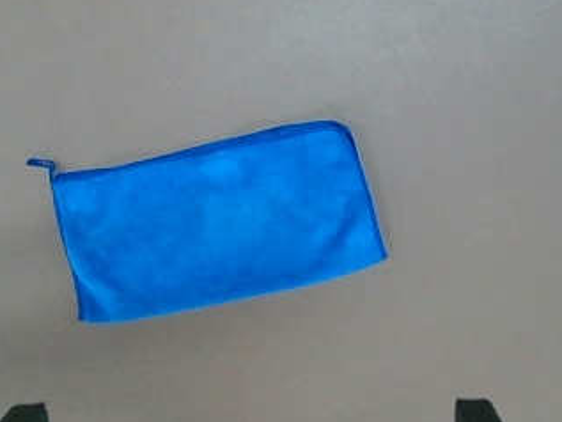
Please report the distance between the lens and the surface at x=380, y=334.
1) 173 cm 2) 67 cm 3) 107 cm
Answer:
2)
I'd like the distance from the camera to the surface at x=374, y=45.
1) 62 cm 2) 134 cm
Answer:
1)
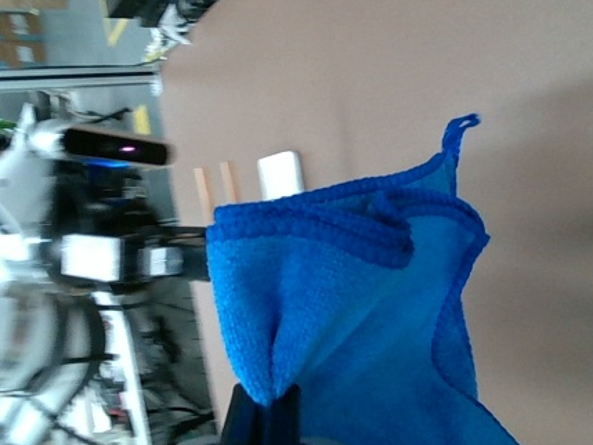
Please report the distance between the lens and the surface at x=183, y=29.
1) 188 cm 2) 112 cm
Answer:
2)
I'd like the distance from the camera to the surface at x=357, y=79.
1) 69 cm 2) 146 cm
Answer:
1)
